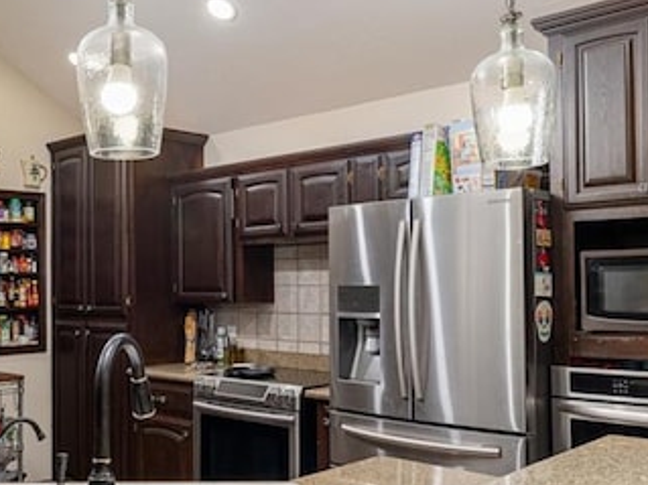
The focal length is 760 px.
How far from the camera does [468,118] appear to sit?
3.90 metres

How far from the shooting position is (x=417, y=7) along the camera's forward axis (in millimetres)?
3716

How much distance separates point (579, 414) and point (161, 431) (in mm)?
2418

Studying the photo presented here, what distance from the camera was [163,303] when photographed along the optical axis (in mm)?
4849

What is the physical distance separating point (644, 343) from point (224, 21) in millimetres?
2643

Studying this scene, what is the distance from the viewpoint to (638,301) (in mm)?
2912

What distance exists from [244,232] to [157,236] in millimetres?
671

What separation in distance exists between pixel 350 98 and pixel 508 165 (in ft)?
8.51

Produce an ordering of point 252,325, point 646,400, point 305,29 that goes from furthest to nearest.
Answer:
point 252,325 > point 305,29 > point 646,400

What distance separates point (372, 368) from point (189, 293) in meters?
1.72

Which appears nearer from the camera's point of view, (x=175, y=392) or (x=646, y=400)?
(x=646, y=400)

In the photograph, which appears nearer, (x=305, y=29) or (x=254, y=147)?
(x=305, y=29)

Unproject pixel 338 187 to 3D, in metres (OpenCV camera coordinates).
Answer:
(0.06, -0.29, 4.15)

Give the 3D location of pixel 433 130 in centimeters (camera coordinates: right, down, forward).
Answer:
(47, -49, 350)

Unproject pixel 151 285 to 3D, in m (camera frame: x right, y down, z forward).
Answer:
(-1.11, 0.27, 4.77)

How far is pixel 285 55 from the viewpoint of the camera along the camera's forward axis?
428 cm

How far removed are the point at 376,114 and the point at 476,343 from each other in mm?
1742

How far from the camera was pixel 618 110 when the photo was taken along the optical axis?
9.75 feet

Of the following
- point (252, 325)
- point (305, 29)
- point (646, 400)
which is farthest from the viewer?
point (252, 325)

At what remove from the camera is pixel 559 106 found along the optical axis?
3.13 m

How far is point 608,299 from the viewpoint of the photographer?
118 inches

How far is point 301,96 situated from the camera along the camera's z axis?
456cm
